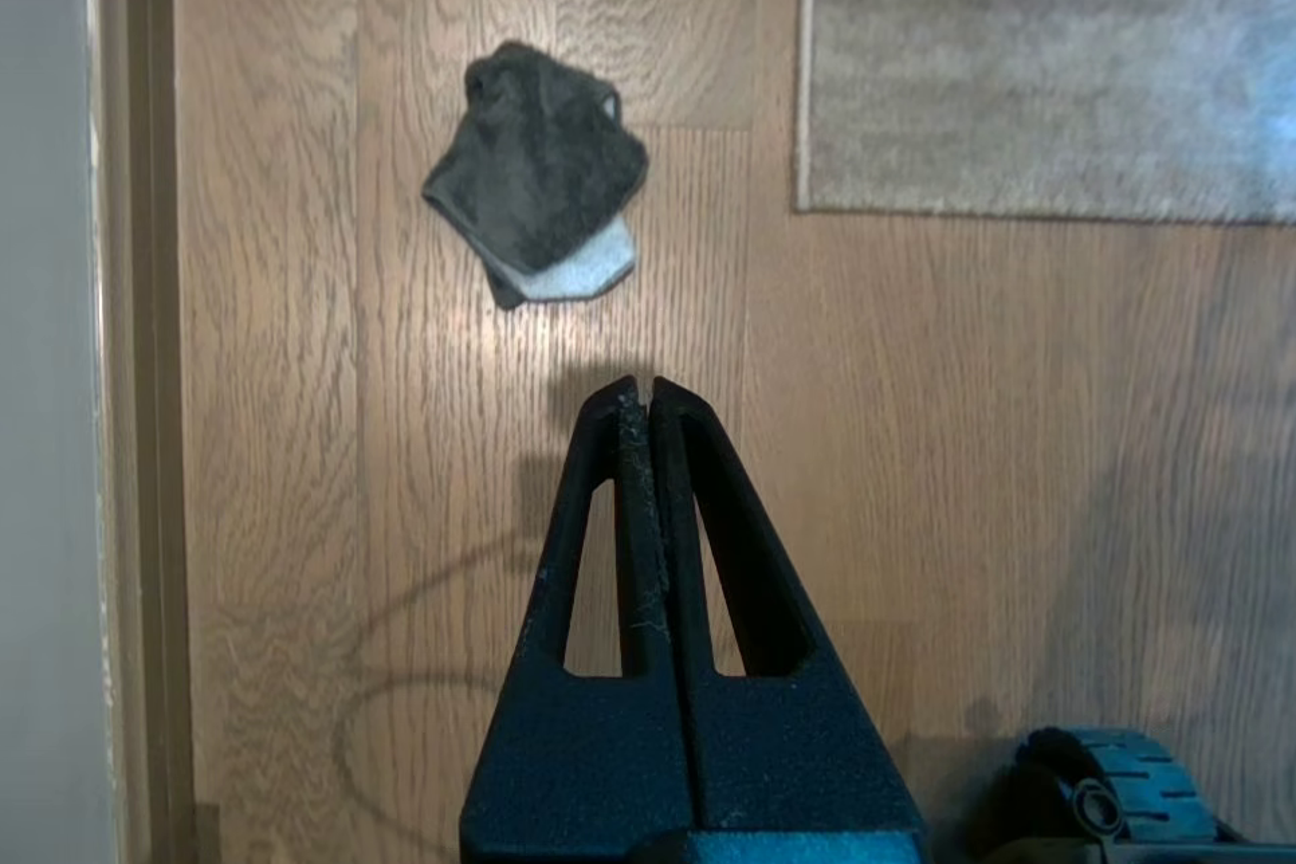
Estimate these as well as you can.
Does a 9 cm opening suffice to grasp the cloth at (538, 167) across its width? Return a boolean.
false
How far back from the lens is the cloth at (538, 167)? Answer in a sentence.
The z-distance from the camera to the cloth at (538, 167) is 520 mm.
